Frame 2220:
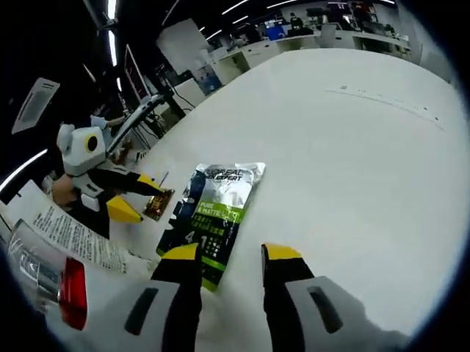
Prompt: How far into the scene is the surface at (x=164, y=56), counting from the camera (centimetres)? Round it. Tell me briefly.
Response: Approximately 282cm.

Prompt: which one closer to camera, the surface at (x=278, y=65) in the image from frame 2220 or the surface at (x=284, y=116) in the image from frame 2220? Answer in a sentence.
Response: The surface at (x=284, y=116) in the image from frame 2220 is closest.

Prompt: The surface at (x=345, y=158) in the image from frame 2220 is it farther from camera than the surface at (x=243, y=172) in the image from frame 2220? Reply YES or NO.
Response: NO

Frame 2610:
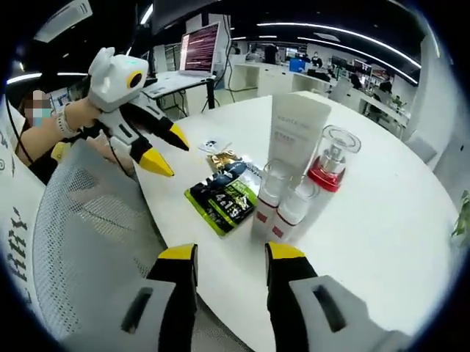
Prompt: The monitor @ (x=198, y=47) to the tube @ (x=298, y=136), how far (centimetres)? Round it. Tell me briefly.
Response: Approximately 66cm.

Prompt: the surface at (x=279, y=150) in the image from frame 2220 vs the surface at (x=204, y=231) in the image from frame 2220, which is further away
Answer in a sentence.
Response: The surface at (x=279, y=150) in the image from frame 2220, it's more distant.

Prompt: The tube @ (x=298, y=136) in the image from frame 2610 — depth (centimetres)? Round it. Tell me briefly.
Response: Close to 13cm.

